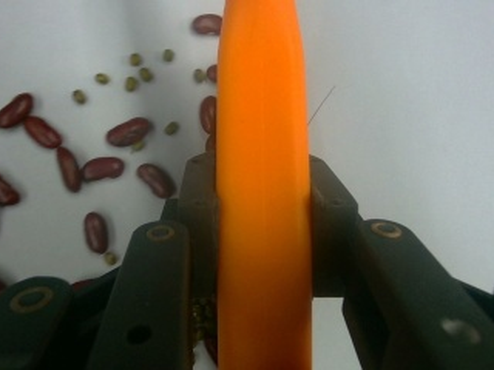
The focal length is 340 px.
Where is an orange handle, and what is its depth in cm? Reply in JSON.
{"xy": [263, 173], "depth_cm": 6.5}
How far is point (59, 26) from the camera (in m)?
0.125
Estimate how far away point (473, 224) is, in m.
0.183
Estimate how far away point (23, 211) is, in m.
0.118
